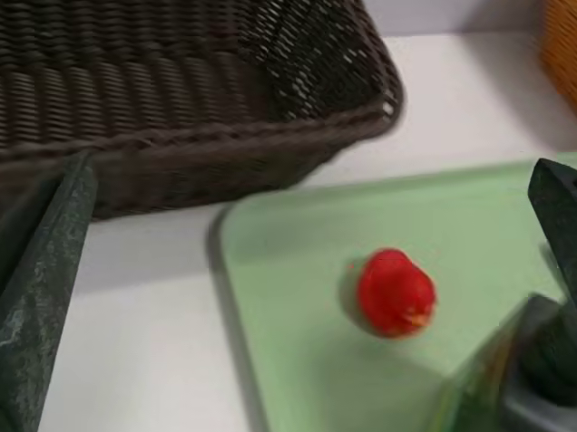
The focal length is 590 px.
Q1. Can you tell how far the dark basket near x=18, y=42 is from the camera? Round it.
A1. Its depth is about 40 cm.

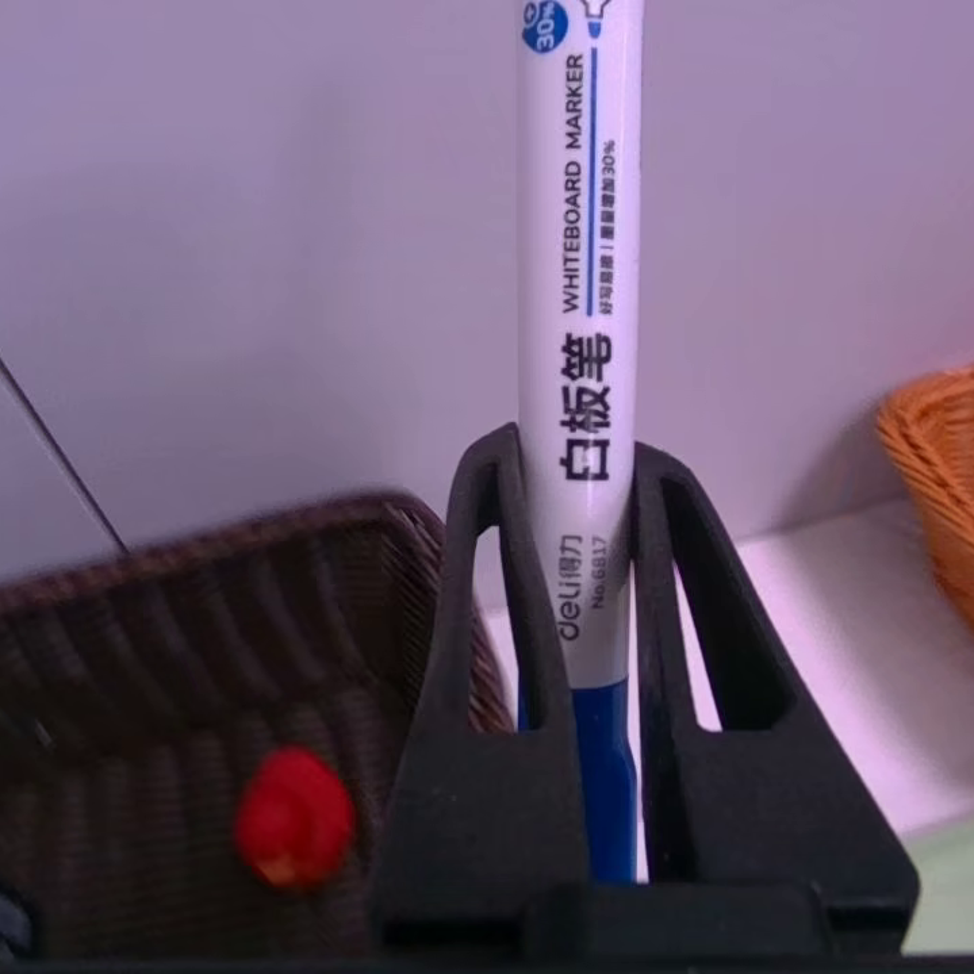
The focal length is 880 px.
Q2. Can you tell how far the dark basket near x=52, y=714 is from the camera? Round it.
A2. Its depth is about 37 cm.

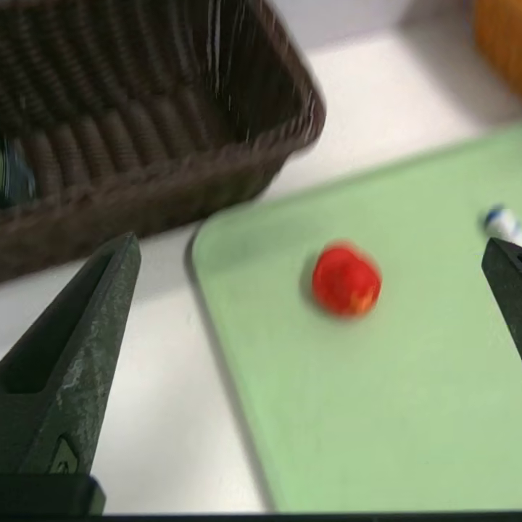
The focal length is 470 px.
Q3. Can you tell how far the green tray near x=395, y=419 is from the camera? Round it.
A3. Its depth is about 29 cm.

